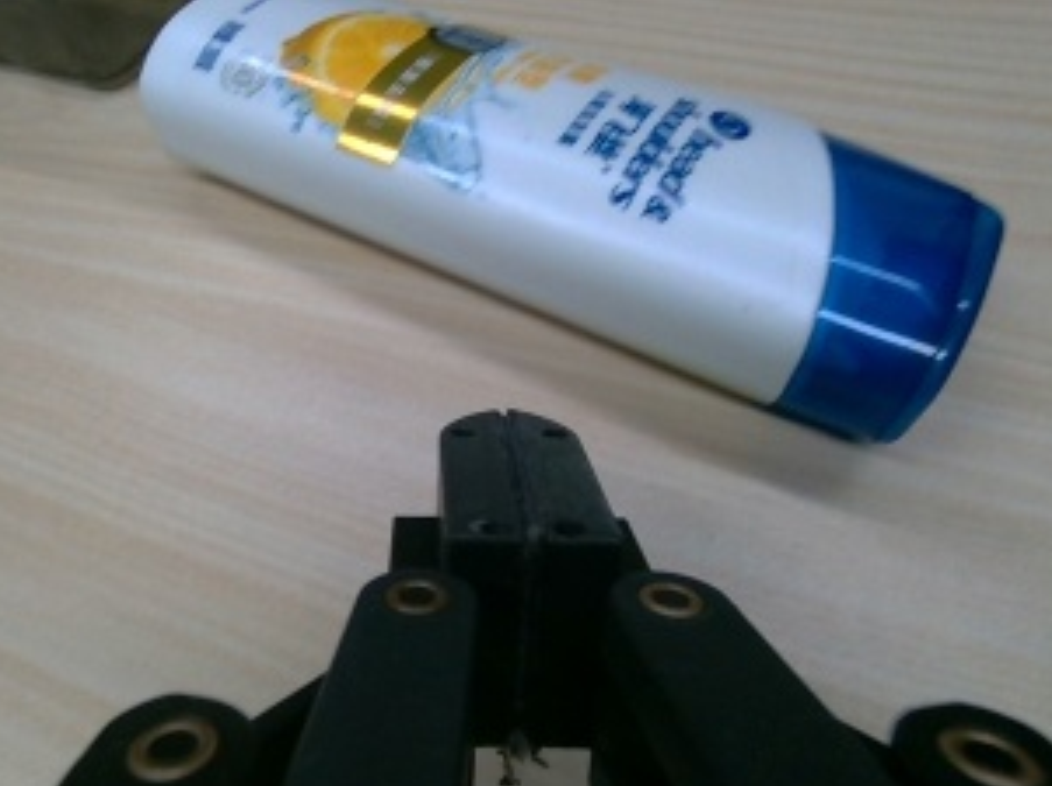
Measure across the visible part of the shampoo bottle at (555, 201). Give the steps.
True size ≈ 4.8 cm
Opposite edges: (516, 298), (610, 68)
Size in pixels = √((610 − 516)² + (298 − 68)²) = 248 px
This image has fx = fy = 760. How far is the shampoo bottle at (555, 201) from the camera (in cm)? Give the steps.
Distance = focal length × true size / size in pixels = 760 × 4.8 / 248 = 14.7 cm
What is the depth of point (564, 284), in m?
0.140
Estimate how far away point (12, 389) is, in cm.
16.4
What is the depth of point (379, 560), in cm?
13.6
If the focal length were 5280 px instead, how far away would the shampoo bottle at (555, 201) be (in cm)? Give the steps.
Distance = focal length × true size / size in pixels = 5280 × 4.8 / 248 = 102.2 cm
